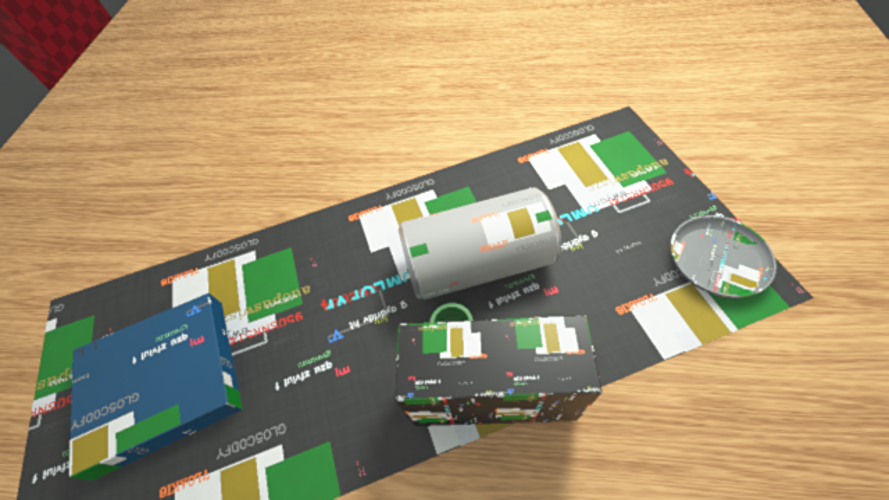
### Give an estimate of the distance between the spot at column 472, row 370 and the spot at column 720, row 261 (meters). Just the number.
0.251

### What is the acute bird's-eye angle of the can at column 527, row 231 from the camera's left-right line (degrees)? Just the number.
15

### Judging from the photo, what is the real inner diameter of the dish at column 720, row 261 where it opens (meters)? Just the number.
0.076

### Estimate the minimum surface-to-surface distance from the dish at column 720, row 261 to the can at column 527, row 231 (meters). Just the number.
0.097

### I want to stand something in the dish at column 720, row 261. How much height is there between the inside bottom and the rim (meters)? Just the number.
0.010

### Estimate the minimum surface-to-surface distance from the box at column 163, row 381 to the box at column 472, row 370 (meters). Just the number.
0.136

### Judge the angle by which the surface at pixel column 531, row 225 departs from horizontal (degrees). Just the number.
28

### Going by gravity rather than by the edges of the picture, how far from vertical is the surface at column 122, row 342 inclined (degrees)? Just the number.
90

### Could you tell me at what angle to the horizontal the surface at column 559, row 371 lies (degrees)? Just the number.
0

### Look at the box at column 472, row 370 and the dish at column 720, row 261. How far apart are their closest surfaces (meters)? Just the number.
0.120

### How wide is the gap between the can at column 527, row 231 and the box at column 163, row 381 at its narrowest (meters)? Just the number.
0.158

